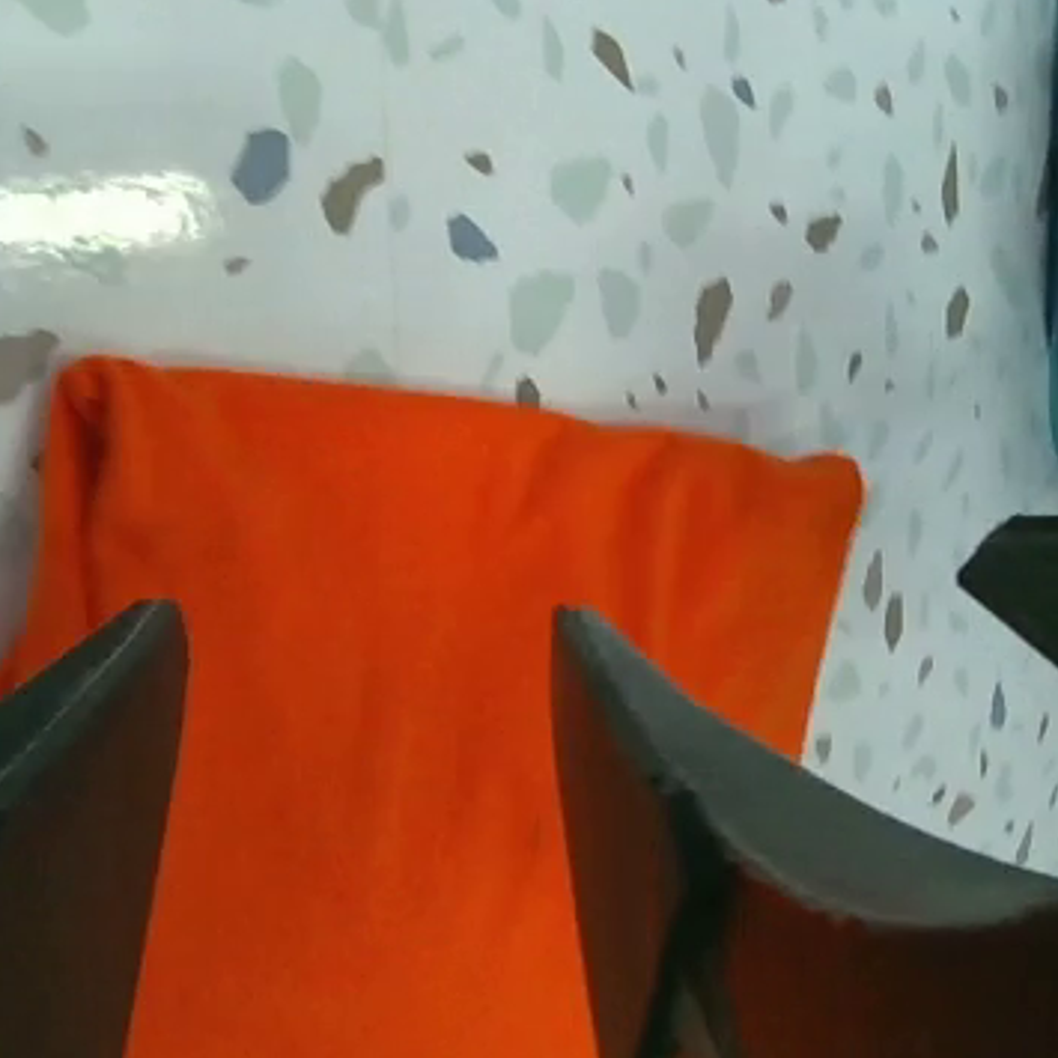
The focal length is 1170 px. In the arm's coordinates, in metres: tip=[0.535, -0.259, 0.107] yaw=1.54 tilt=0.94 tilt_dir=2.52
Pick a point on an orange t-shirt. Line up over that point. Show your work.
Orange t-shirt: at (365, 940)
Where the gripper would land: (126, 533)
Offset right in the image ≈ 0.057 m
Offset up in the image ≈ -0.099 m
Image right, in the arm's axes = (cos(yaw), sin(yaw)) = (cos(1.54), sin(1.54)) = (0.031, 1.000)
Image up, in the arm's axes = (-sin(yaw), cos(yaw)) = (-1.000, 0.031)
Move = offset right · image right + offset up · image up = 0.057 · (0.031, 1.000) + (-0.099) · (-1.000, 0.031) = (0.101, 0.054) m
Goal = tip + move = (0.535, -0.259) + (0.101, 0.054) = (0.636, -0.205) m
Distance to move = √(0.101² + 0.054²) = 0.115 m
Already lined up (within 0.02 m)? 0.115 ≥ 0.02, so no
